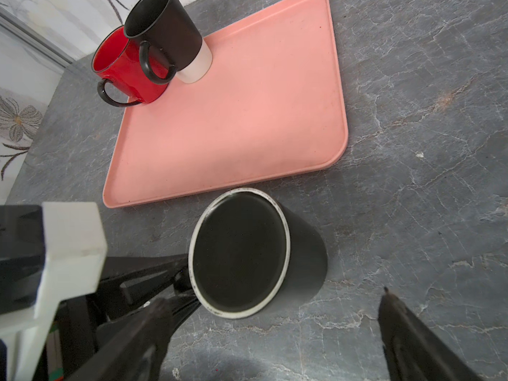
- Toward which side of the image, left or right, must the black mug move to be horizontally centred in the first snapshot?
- right
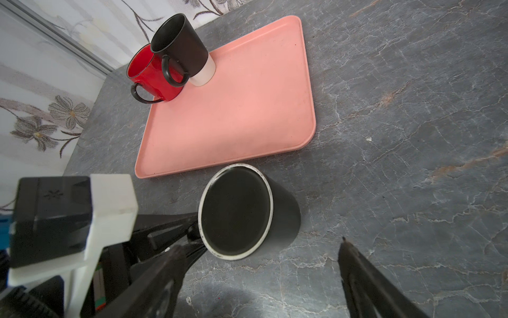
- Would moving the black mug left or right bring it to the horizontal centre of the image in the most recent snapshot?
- right
